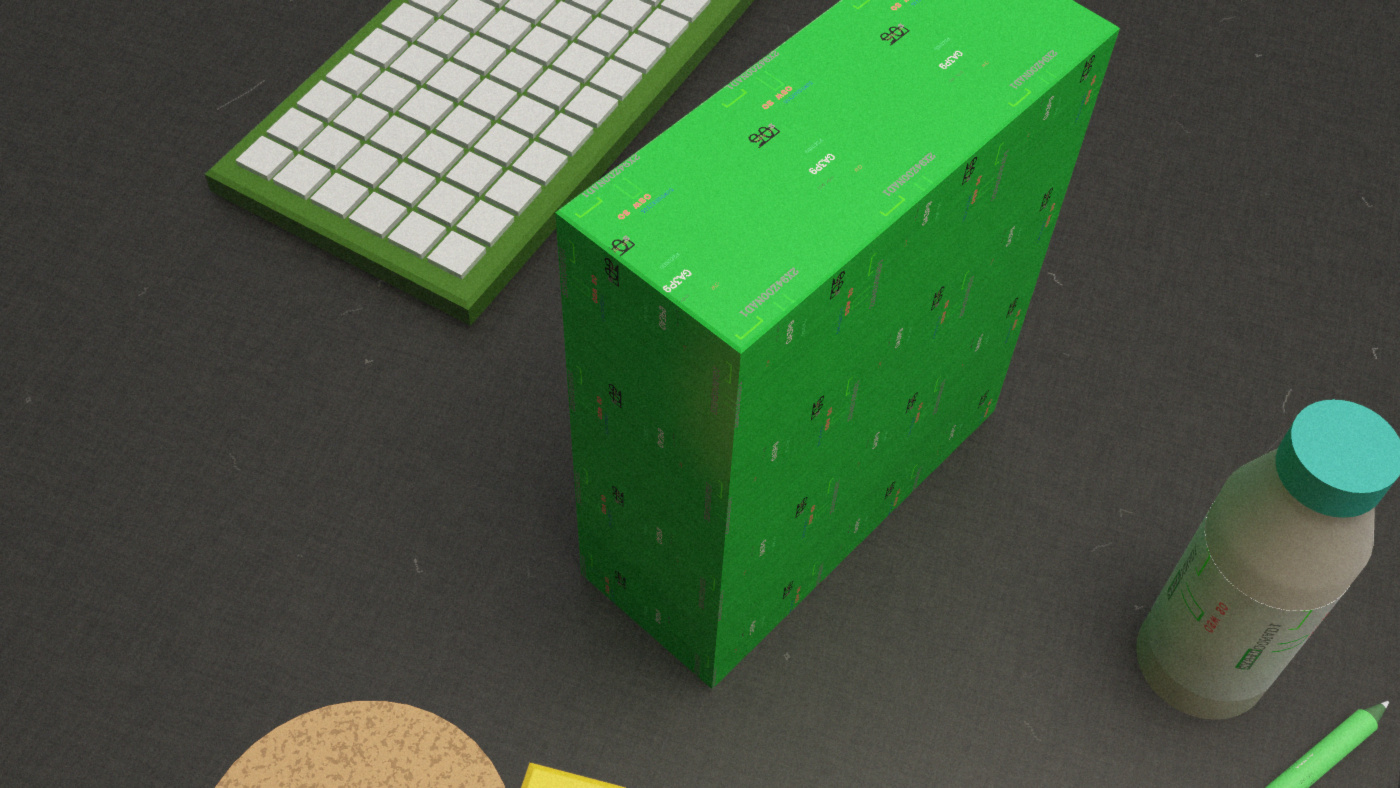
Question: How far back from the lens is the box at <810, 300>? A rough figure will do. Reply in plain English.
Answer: The camera is 0.37 metres from the box at <810, 300>.

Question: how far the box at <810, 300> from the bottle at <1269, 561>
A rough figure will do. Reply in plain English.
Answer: Straight line: 0.16 metres.

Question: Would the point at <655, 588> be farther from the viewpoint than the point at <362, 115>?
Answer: no

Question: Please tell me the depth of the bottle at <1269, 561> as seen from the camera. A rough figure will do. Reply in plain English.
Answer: Maybe 0.44 metres.

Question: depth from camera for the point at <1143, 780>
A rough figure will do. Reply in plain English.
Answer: Roughly 0.50 metres from the viewpoint.

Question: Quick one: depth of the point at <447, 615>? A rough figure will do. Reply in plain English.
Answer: It's 0.53 metres away.

